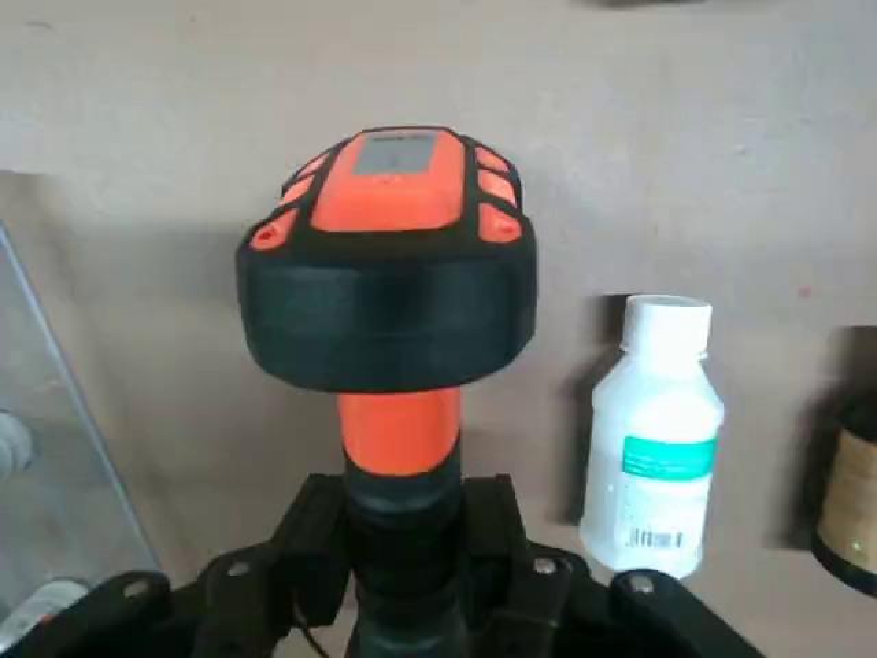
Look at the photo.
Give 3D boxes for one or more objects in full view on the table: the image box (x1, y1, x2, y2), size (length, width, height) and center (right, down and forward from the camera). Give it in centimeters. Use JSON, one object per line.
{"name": "white plastic bottle", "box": [580, 295, 724, 578], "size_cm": [9.7, 4.0, 4.3], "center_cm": [7.7, 3.6, 19.8]}

